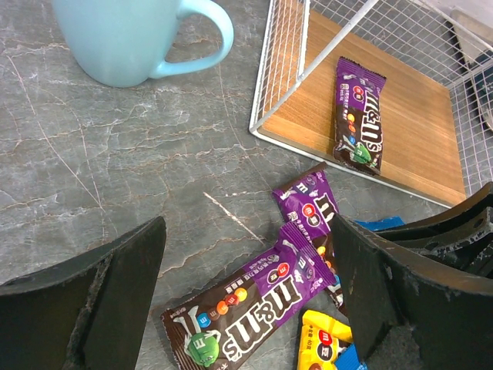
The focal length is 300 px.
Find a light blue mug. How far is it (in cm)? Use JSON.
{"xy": [124, 35], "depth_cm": 18.0}
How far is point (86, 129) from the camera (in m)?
0.22
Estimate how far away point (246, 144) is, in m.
0.28
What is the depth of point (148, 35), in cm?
18.6
